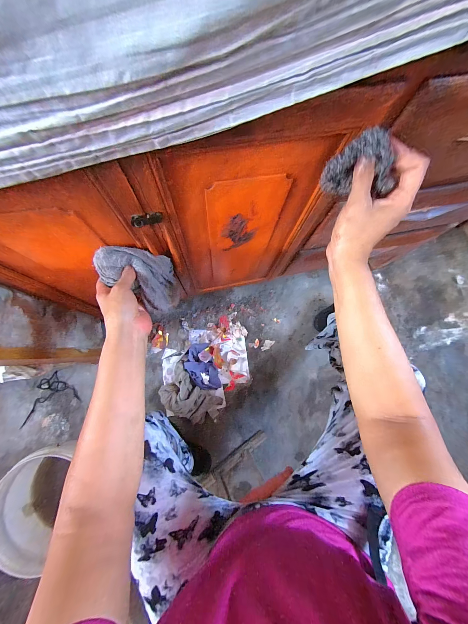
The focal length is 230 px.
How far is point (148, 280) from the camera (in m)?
0.376
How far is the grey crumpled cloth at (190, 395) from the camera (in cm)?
80.4
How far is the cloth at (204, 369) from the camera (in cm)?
82.6
